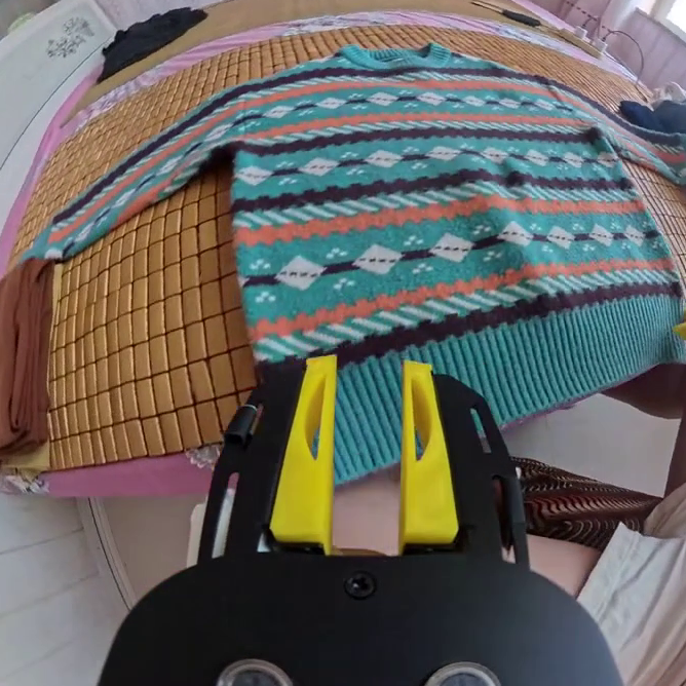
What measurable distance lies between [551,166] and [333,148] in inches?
10.76

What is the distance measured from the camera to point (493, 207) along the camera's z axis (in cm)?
23.9

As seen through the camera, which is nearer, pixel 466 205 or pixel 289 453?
pixel 289 453

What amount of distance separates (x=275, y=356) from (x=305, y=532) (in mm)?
168

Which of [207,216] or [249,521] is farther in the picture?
[207,216]

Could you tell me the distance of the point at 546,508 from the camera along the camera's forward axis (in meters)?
0.24

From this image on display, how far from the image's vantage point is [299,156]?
0.901ft

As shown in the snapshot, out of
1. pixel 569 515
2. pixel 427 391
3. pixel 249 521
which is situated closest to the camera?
pixel 249 521

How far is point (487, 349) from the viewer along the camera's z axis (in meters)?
0.22

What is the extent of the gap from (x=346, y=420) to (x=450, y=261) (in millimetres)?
163

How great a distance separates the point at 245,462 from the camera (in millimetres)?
75

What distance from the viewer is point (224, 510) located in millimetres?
65

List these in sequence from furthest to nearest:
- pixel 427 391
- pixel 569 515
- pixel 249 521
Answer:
1. pixel 569 515
2. pixel 427 391
3. pixel 249 521

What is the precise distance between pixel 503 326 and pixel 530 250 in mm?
82

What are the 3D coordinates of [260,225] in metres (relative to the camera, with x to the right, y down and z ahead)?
(-0.077, -0.107, 0.249)

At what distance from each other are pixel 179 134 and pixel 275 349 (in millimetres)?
363

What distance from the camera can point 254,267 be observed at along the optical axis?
23.6 cm

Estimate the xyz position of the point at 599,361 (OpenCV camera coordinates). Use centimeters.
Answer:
(24.4, 1.5, 20.7)

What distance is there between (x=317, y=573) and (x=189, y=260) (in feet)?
0.99

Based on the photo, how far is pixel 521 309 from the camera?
220mm

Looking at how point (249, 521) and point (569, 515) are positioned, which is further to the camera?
point (569, 515)

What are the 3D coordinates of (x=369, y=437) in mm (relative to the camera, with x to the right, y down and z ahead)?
(19, 72, 212)

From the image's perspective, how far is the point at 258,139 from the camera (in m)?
0.28
